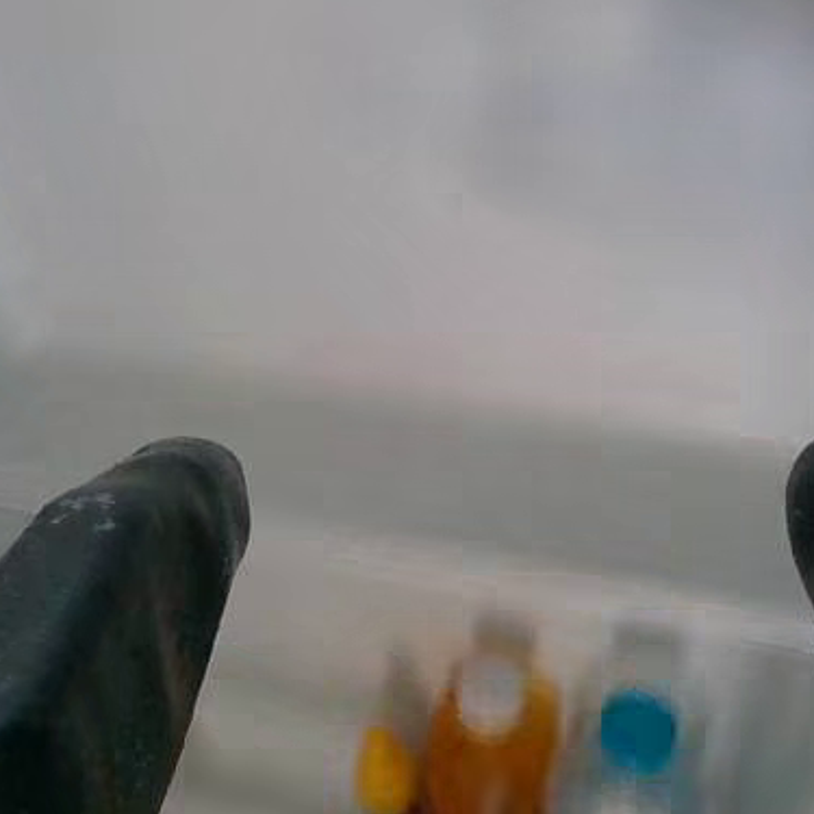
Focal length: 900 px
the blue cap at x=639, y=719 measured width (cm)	2.9
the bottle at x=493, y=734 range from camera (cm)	39.8
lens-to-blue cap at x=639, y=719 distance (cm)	34.3
